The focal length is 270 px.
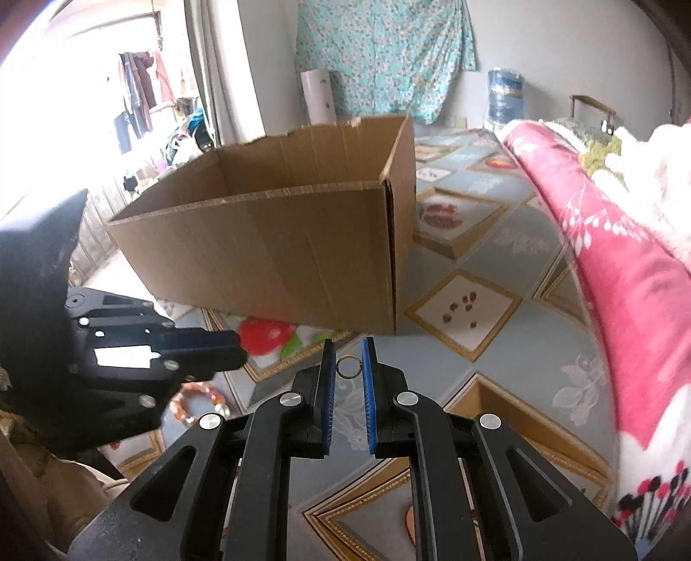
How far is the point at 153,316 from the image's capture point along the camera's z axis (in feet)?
0.450

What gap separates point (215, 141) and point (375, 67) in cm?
129.2

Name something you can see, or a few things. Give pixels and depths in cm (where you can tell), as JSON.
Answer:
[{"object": "pink blanket", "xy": [626, 258]}, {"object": "bracelet", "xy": [197, 401]}, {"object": "box", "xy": [281, 250], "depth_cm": 14.9}]

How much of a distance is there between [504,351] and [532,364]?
22mm

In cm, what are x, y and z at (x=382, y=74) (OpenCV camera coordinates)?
(22.1, -154.2, 149.7)

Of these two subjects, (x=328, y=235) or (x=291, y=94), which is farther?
(x=291, y=94)

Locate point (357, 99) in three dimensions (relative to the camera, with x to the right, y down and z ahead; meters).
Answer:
(0.039, -1.424, 1.692)

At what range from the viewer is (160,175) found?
1233 mm

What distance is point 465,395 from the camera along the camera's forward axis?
14.0cm

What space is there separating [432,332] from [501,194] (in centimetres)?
23.0

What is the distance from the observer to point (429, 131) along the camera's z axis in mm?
1718

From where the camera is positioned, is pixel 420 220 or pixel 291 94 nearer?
pixel 420 220

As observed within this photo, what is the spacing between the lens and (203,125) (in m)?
1.497

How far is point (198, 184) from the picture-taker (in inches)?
12.71

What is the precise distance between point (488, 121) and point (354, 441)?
1996mm

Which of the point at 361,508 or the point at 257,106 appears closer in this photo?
the point at 361,508

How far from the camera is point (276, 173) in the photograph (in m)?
0.350

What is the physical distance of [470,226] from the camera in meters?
0.263
